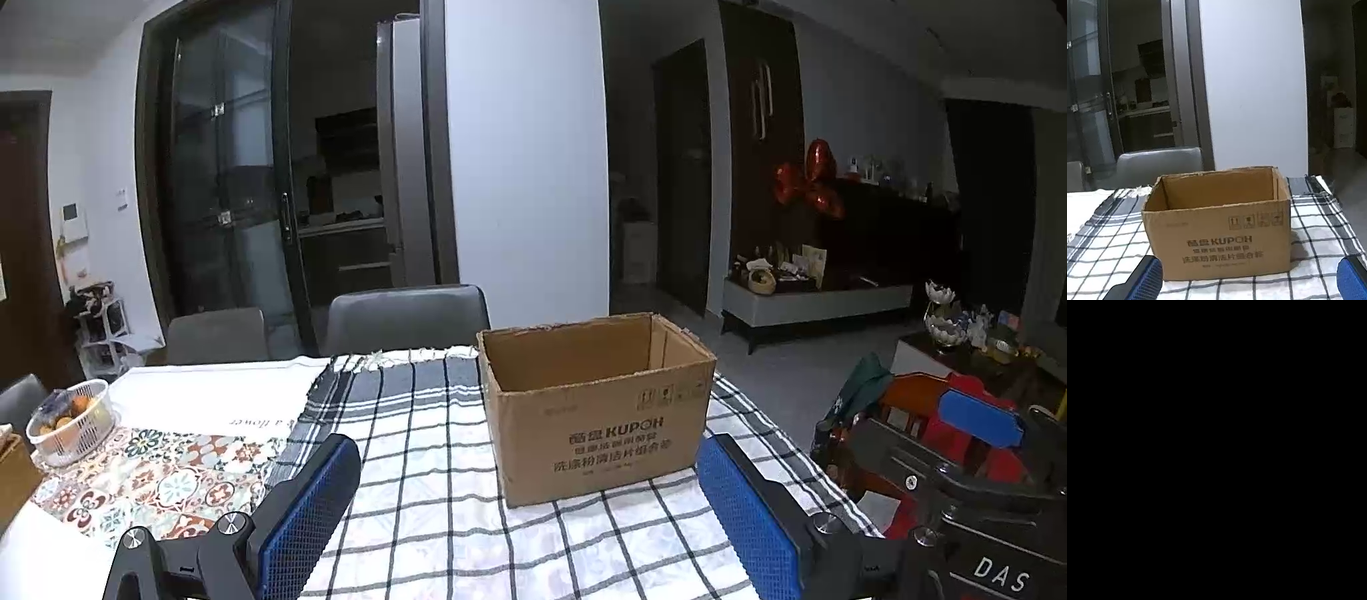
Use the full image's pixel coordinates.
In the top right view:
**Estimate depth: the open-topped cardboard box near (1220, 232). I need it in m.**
0.395 m

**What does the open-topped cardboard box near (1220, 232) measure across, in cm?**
23.1 cm

